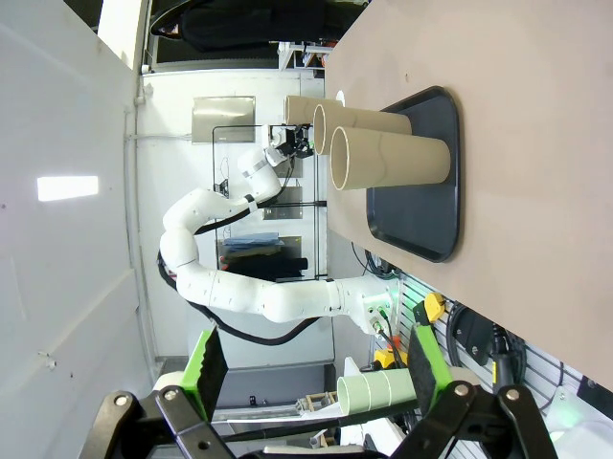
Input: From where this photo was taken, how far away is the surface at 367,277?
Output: 40.5 inches
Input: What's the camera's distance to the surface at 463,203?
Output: 17.4 inches
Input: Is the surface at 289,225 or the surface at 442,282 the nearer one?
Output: the surface at 442,282
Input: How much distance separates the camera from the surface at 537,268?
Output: 12.3 inches
